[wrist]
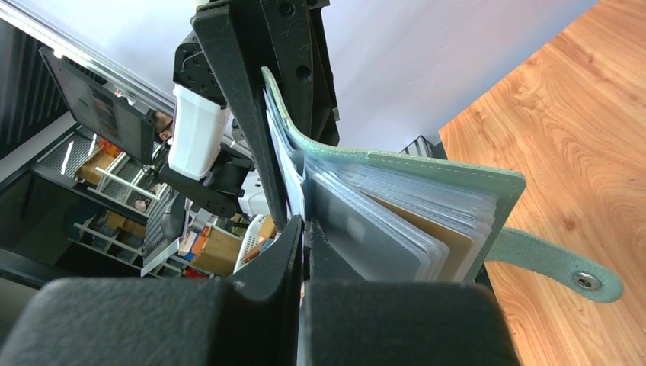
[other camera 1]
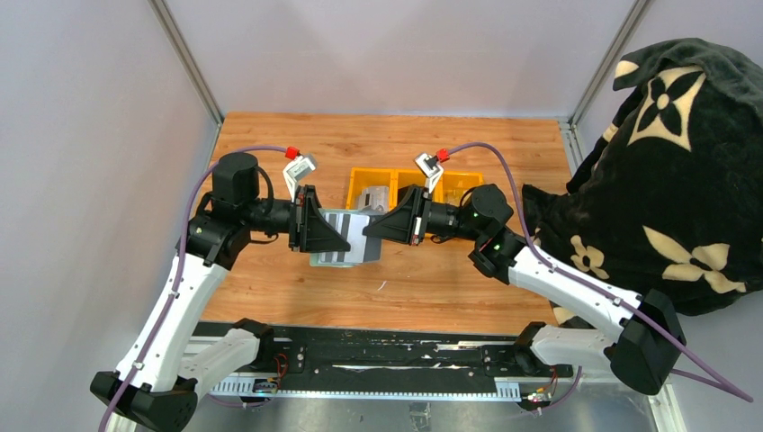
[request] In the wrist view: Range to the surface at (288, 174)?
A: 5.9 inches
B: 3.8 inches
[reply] A
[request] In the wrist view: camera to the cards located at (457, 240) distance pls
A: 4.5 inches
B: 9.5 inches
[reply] A
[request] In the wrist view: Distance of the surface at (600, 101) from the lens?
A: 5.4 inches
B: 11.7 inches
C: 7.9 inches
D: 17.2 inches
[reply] D
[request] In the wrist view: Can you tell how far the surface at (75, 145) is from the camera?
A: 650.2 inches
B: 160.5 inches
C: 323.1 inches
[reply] B
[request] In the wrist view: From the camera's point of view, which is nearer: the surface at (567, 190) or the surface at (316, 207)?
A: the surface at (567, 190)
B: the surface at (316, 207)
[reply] B
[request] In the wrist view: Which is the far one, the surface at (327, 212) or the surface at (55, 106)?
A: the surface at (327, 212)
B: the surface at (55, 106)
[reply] B
